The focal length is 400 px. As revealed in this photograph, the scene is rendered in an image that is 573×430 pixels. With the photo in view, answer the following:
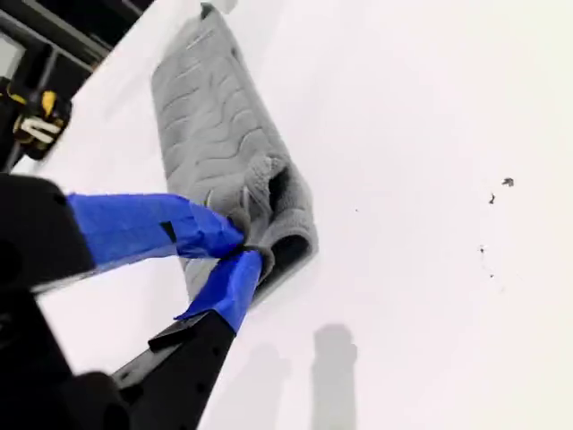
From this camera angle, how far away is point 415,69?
0.184m

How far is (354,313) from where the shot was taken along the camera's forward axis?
169mm

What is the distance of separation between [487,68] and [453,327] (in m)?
0.101

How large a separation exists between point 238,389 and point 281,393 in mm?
27

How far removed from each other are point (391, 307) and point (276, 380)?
66 mm

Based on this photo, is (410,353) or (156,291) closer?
(410,353)

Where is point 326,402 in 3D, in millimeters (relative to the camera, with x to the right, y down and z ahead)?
(15, 76, 164)

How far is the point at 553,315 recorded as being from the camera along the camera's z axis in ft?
0.393

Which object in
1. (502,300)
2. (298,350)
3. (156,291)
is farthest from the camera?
(156,291)

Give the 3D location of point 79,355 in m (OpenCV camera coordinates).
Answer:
(-0.155, 0.103, 0.299)

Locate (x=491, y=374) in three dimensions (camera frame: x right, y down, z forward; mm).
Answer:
(63, 50, 127)

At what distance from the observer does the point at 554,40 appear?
0.146 metres

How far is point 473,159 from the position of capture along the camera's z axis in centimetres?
15.3

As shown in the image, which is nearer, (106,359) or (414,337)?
(414,337)

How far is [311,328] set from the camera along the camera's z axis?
182 mm

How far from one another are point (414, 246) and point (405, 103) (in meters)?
0.067

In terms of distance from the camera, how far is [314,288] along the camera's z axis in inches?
7.31

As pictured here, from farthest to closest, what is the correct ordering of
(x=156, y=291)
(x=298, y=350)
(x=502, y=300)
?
(x=156, y=291)
(x=298, y=350)
(x=502, y=300)

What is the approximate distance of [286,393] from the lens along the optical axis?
179mm

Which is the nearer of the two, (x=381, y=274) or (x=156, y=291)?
(x=381, y=274)

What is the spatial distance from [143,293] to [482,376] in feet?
0.691

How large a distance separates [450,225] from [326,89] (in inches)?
4.24

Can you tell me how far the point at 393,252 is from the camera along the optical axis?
164 mm
